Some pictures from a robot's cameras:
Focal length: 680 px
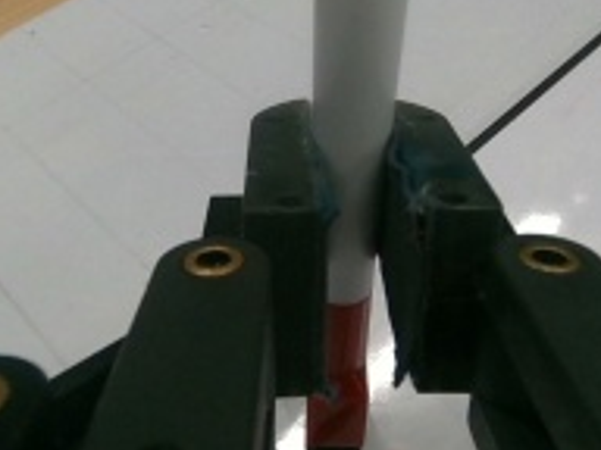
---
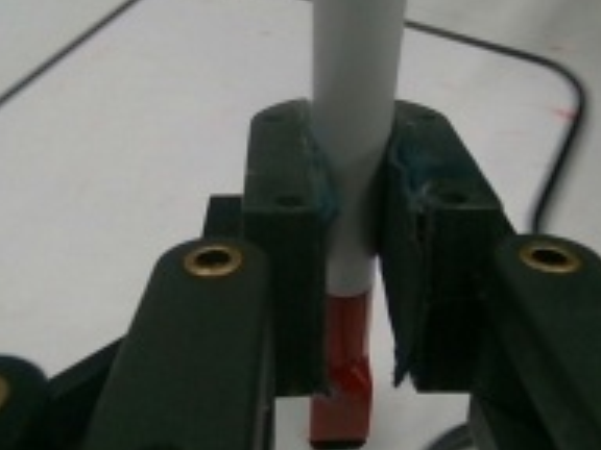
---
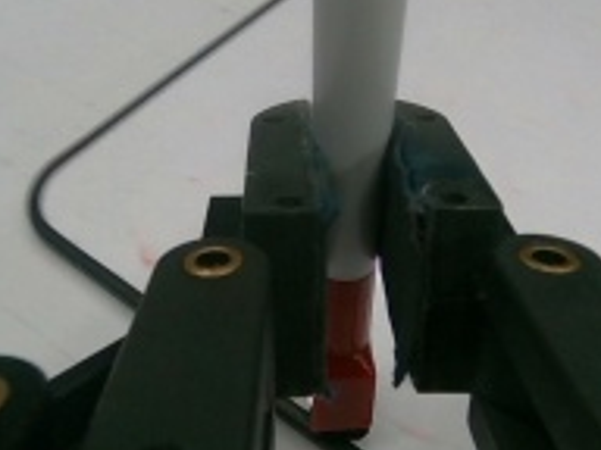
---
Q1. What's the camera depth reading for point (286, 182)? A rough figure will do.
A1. 9 cm

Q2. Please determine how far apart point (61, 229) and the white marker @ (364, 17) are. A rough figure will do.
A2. 11 cm

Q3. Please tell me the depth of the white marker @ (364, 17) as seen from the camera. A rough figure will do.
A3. 9 cm

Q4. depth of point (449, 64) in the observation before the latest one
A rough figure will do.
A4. 21 cm

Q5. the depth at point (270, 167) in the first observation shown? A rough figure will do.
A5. 9 cm

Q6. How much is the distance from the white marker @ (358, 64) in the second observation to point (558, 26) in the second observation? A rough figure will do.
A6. 17 cm

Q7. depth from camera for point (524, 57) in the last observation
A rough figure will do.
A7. 20 cm

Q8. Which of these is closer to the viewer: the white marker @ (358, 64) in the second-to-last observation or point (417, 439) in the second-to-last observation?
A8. The white marker @ (358, 64) in the second-to-last observation

